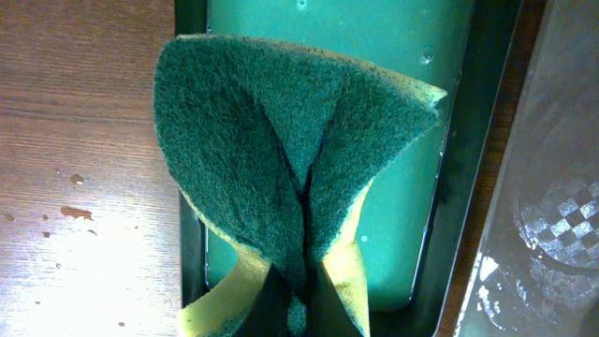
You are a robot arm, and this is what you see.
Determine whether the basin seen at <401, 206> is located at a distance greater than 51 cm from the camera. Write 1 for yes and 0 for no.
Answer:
0
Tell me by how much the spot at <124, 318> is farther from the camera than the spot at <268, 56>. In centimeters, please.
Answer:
19.2 cm
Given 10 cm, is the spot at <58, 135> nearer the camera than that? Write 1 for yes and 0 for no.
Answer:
0
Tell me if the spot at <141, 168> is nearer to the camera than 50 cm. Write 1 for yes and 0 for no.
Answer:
1
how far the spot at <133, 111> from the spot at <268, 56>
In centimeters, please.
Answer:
18.5 cm
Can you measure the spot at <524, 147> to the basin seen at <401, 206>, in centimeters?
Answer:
10.1 cm
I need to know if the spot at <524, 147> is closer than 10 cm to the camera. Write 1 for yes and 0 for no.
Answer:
0
